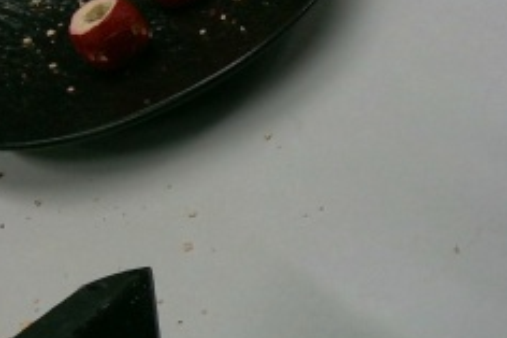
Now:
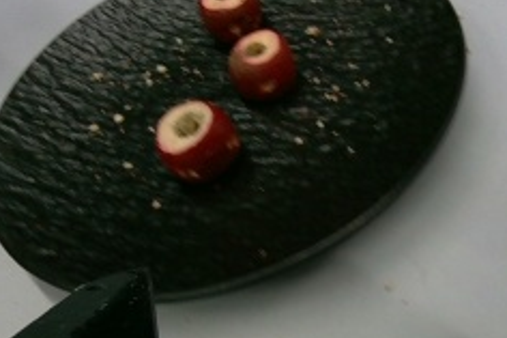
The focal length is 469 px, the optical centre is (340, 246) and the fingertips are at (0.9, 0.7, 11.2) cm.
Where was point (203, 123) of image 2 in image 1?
[109, 8]
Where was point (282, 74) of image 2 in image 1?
out of view
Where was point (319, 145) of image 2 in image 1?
[218, 32]
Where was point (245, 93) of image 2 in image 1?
[163, 1]
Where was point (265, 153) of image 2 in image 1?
[172, 45]
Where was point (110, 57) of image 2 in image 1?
out of view
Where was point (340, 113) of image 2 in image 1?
[241, 7]
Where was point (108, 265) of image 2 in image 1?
[15, 128]
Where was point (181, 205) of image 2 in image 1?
[92, 88]
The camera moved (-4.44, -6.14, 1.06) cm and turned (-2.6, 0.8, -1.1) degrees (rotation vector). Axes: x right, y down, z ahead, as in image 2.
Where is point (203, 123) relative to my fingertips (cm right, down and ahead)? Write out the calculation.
Match in image 1: (109, 8)
Lens distortion: small
Corrected for the turn = (109, 8) rotated by (2.6, -0.8, 1.1) degrees = (100, -26)
Disparity in y = -26 - 123 = -149 px
Pixels from centre = -26 - 246 = -272 px
Depth = (focal length · move down - pixels from centre · move ahead) / disparity = (469 · (-6.14) - (-272) · 1.06) / (-149) = (-2879.66 - (-288.32)) / (-149) = -2591.34 / (-149) = 17.4 cm
Right of the camera = (x - centre x) · depth / focal length = (203 - 340) · 17.4 / 469 = -5.1 cm
Down from the camera = (y - centre y) · depth / focal length = (123 - 246) · 17.4 / 469 = -4.6 cm
Offset = (right, down, depth) - fingertips = (-5.1, -4.6, 17.4) - (0.9, 0.7, 11.2) = (-6.0, -5.3, 6.2) cm
Between the fingers? no
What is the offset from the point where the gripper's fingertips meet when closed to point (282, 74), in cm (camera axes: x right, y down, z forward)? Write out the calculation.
Match in image 1: out of view, so can't triangulate
Depth by eye ≈ 19.5 cm
Right of the camera = (x - centre x) · depth / focal length = (282 - 340) · 19.5 / 469 = -2.4 cm
Down from the camera = (y - centre y) · depth / focal length = (74 - 246) · 19.5 / 469 = -7.2 cm
Offset = (right, down, depth) - fingertips = (-2.4, -7.2, 19.5) - (0.9, 0.7, 11.2) = (-3.3, -7.9, 8.3) cm
Between the fingers? no
